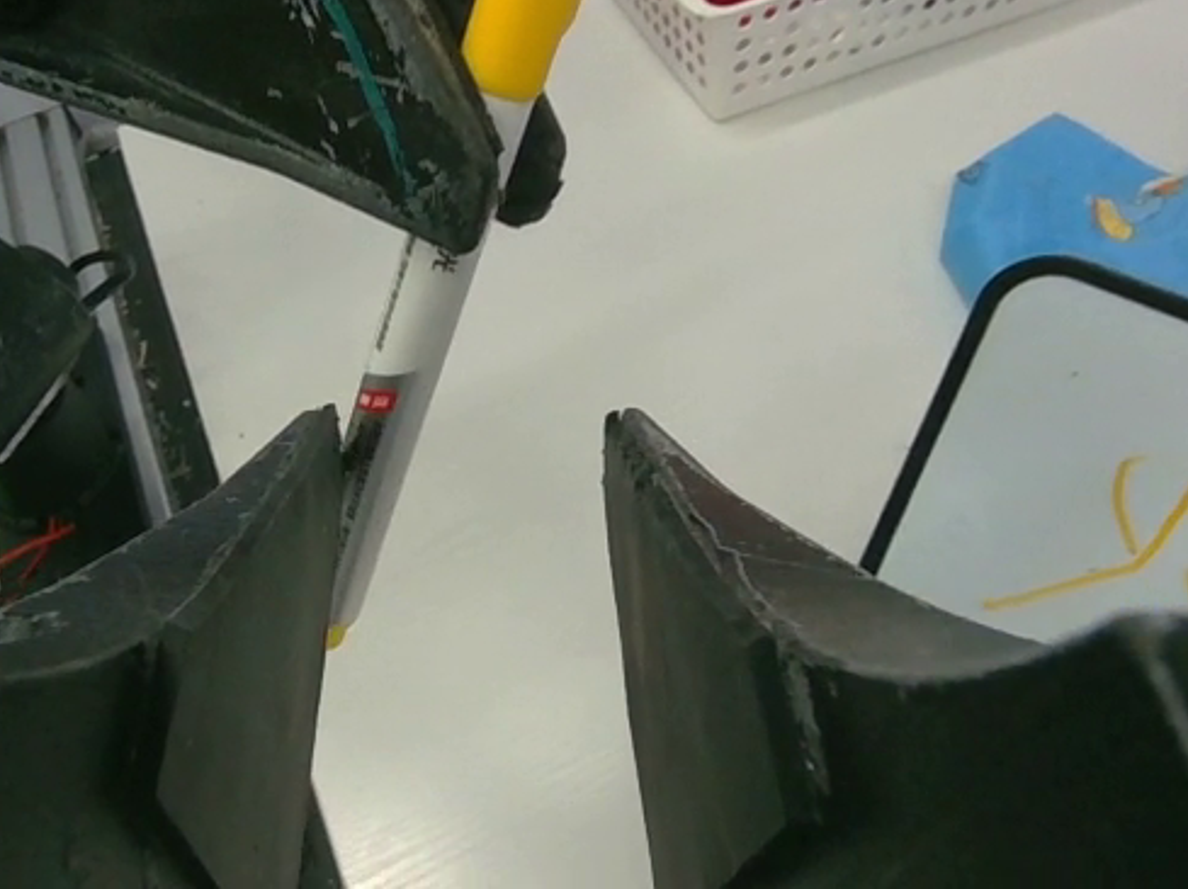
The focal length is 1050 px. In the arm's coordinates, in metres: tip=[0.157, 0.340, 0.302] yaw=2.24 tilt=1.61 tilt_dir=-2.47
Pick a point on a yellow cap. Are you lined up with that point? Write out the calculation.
Yellow cap: at (535, 20)
Where the gripper would land if lowered straight down: (472, 427)
Error right in the image ≈ 0.016 m
Error up in the image ≈ 0.018 m
Image right, in the arm's axes = (cos(yaw), sin(yaw)) = (cos(2.24), sin(2.24)) = (-0.620, 0.784)
Image up, in the arm's axes = (-sin(yaw), cos(yaw)) = (-0.784, -0.620)
Move = error right * image right + error up * image up = 0.016 * (-0.620, 0.784) + 0.018 * (-0.784, -0.620) = (-0.024, 0.001) m
Target = tip + move = (0.157, 0.340) + (-0.024, 0.001) = (0.133, 0.341) m
Distance to move = sqrt((-0.024)^2 + 0.001^2) = 0.024 m
Lined up (within 0.02 m)? 0.024 >= 0.02, so no
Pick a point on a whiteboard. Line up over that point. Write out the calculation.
Whiteboard: at (1164, 465)
Where the gripper would land if lowered straight down: (472, 427)
Error right in the image ≈ 0.161 m
Error up in the image ≈ 0.063 m (measured in the arm's xy plane; from this camera angle, the point appears below the landing spot)
Image right, in the arm's axes = (cos(yaw), sin(yaw)) = (cos(2.24), sin(2.24)) = (-0.620, 0.784)
Image up, in the arm's axes = (-sin(yaw), cos(yaw)) = (-0.784, -0.620)
Move = error right * image right + error up * image up = 0.161 * (-0.620, 0.784) + 0.063 * (-0.784, -0.620) = (-0.149, 0.087) m
Target = tip + move = (0.157, 0.340) + (-0.149, 0.087) = (0.008, 0.427) m
Distance to move = sqrt((-0.149)^2 + 0.087^2) = 0.173 m
Lined up before the move (within 0.02 m)? 0.173 >= 0.02, so no
